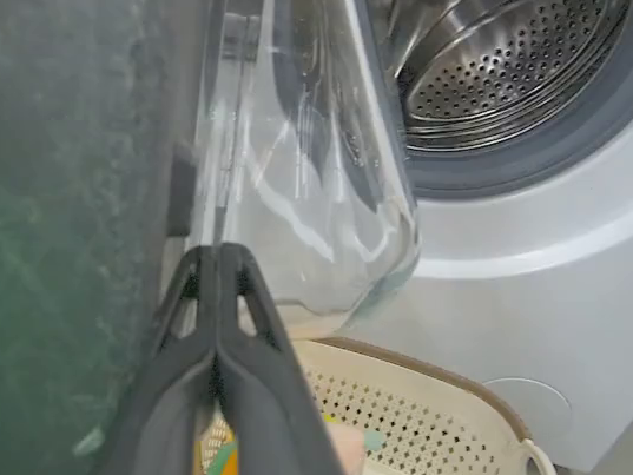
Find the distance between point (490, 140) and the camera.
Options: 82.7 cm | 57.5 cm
57.5 cm
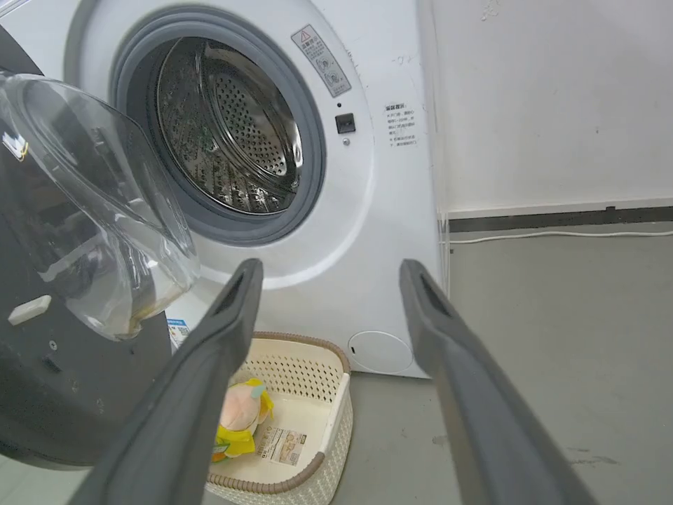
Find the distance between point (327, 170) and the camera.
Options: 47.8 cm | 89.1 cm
47.8 cm
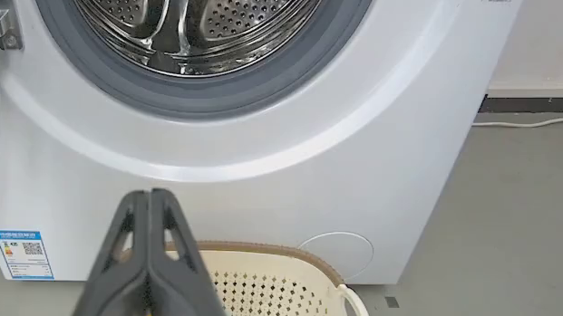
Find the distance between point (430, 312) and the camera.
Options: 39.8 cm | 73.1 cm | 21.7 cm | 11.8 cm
73.1 cm
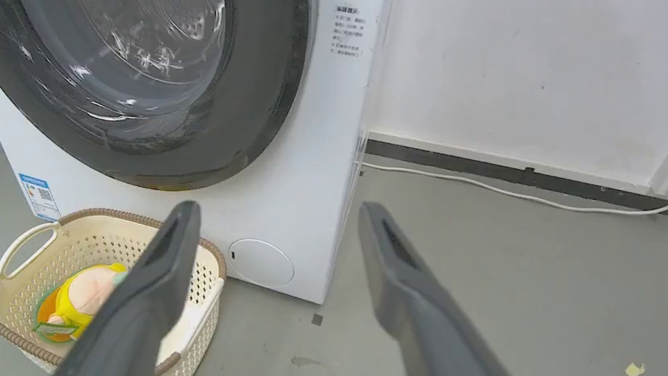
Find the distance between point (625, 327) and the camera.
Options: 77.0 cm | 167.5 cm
77.0 cm
